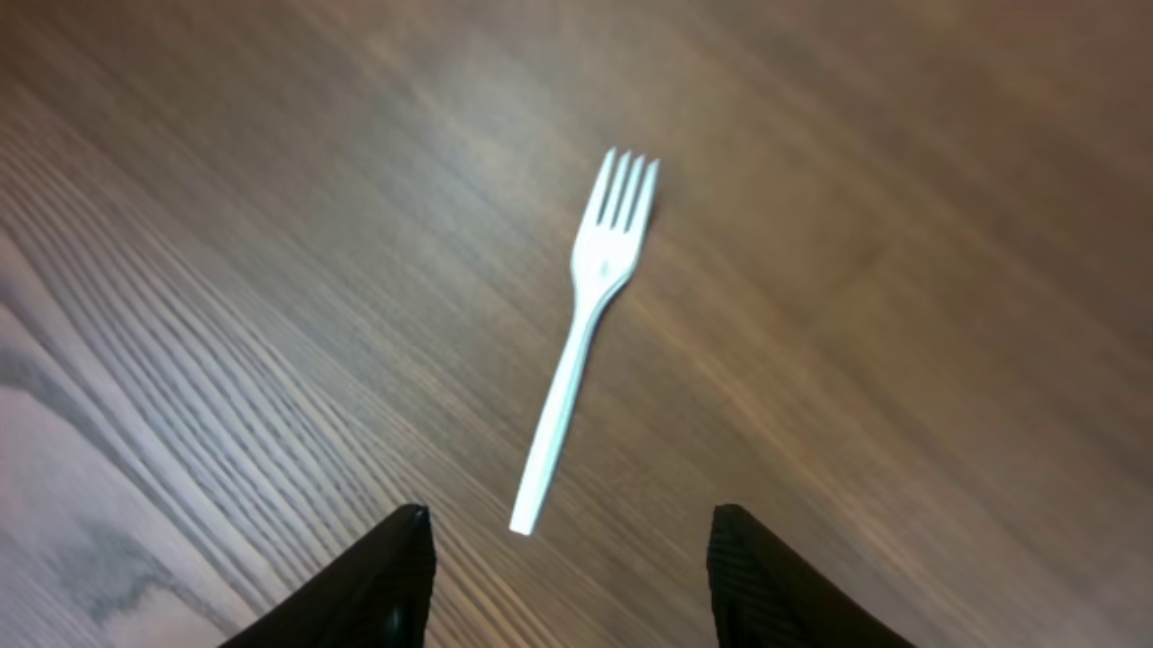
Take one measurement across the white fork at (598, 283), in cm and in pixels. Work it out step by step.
Physical size ≈ 15.4 cm
Opposite edges: (545, 495), (630, 158)
Apparent size = √((630 − 545)² + (495 − 158)²) = 348 px
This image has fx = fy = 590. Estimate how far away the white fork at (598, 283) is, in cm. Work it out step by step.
Distance from the camera = focal length × physical size ÷ apparent size = 590 × 15.4 ÷ 348 = 26.1 cm
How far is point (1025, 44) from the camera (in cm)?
25.5
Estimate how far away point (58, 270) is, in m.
0.271
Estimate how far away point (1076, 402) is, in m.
0.249
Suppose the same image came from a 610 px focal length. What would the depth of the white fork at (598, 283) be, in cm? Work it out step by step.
Distance from the camera = focal length × physical size ÷ apparent size = 610 × 15.4 ÷ 348 = 27.0 cm
